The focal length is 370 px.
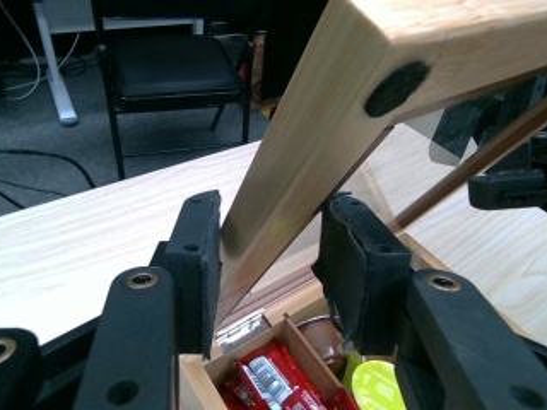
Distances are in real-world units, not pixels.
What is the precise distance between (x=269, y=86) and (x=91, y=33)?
1.130 metres

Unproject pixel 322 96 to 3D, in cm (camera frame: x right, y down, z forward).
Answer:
(0.8, -1.9, 6.5)

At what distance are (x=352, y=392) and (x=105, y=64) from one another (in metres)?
1.040

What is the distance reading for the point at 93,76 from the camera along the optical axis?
6.010ft

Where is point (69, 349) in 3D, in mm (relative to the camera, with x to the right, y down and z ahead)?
(-35, 25, 61)

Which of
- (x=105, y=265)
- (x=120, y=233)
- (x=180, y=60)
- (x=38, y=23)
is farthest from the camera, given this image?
(x=38, y=23)

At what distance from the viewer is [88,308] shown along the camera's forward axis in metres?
0.314

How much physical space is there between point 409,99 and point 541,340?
0.412 metres

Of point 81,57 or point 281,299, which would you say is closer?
point 281,299

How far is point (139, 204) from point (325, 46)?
390mm

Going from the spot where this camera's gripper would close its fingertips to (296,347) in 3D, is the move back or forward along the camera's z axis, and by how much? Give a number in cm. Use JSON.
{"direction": "forward", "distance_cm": 14.2}

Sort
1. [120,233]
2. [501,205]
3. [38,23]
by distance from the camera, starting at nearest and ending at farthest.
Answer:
[501,205]
[120,233]
[38,23]

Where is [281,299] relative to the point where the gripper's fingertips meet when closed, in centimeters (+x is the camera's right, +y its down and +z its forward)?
(0.6, 6.1, 15.6)

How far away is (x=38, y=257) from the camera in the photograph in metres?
0.341

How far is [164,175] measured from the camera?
46.0cm

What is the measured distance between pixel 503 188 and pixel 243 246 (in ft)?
0.693

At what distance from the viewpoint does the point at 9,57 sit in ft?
5.565

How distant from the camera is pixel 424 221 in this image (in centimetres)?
47.8

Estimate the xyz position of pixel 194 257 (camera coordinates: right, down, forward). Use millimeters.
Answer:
(-16, 11, 74)

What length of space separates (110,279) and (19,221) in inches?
5.05

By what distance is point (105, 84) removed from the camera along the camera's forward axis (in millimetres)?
1009

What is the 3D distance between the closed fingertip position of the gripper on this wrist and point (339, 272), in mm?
29

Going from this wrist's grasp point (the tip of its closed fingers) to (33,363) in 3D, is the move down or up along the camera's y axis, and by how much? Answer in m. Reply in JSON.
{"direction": "down", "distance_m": 0.016}

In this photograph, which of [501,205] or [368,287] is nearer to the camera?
[368,287]

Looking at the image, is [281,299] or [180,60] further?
[180,60]

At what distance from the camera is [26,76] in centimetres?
173.6

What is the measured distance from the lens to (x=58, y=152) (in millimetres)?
1378
